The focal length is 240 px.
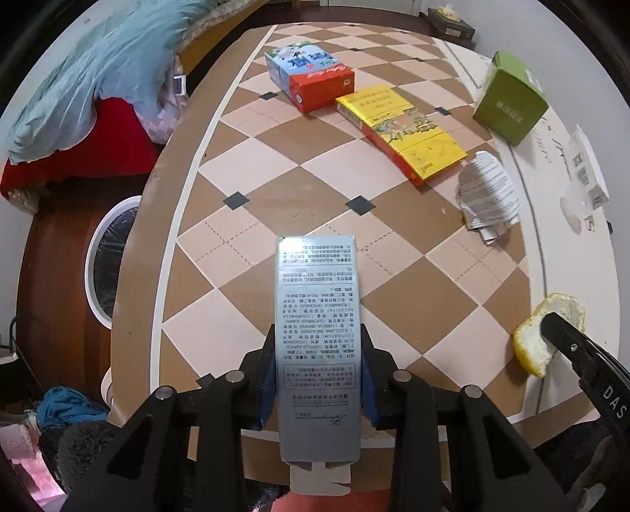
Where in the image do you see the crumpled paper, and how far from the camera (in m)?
(488, 193), 0.116 m

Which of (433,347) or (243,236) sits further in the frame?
(243,236)

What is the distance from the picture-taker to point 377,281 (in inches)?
5.35

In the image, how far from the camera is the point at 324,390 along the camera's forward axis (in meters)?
0.086

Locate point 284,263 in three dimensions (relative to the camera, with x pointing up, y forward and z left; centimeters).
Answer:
(0.2, 9.9, 1.4)

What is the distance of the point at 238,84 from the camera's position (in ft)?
0.629

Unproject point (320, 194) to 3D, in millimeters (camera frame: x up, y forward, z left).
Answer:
(47, 151, -2)

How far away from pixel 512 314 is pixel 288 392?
6.06 inches

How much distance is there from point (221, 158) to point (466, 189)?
180mm

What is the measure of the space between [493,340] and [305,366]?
0.412 feet

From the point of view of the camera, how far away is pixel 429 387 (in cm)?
6.6

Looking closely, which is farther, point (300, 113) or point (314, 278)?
point (300, 113)

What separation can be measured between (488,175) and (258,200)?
0.149m

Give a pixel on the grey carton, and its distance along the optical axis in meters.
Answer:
(318,338), 0.092 meters

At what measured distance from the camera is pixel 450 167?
155 millimetres

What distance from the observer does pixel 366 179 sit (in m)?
0.153

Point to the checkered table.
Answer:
[275,157]

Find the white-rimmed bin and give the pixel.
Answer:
(103,260)

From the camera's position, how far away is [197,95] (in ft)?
0.631

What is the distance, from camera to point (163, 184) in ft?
0.529

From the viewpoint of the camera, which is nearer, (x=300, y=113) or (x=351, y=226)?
(x=351, y=226)
